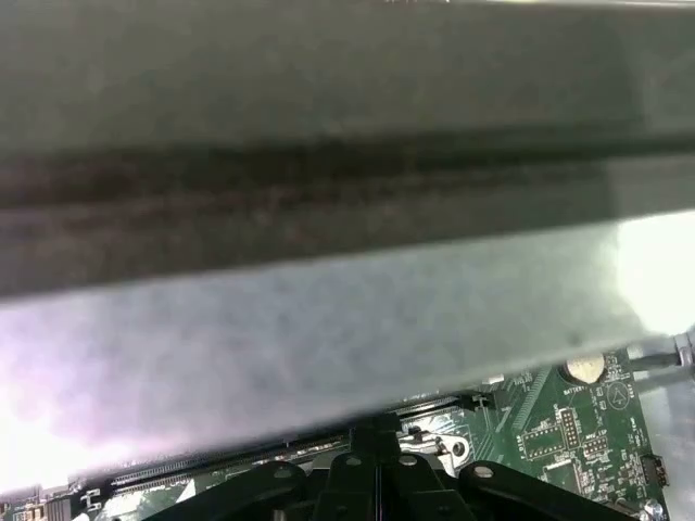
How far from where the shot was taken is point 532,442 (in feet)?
0.607

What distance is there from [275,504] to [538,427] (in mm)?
135

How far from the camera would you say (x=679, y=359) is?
9.02 inches

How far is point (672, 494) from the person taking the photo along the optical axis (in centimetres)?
21.3

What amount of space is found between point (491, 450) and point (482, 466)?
3.11 inches

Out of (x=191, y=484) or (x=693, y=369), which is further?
(x=693, y=369)

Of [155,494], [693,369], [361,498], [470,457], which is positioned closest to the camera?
[361,498]

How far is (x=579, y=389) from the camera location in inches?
7.68

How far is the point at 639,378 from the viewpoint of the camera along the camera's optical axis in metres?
0.224

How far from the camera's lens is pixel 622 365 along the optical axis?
0.666 feet

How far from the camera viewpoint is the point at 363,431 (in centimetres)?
14.0

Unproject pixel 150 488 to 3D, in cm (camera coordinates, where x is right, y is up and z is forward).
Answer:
(-6.8, -7.7, 14.7)

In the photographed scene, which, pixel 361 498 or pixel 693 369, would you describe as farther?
pixel 693 369

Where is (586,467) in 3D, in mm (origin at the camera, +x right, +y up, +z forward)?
(107, -90, 190)

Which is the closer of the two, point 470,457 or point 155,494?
point 155,494

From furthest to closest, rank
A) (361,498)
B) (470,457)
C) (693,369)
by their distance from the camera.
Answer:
(693,369) > (470,457) > (361,498)

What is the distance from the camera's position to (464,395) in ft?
0.559

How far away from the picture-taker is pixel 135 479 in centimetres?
14.6

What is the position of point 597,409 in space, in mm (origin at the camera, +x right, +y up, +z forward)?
(115, -66, 196)

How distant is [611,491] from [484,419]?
7.1 centimetres

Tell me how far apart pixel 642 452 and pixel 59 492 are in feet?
0.772

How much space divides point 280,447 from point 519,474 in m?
0.084
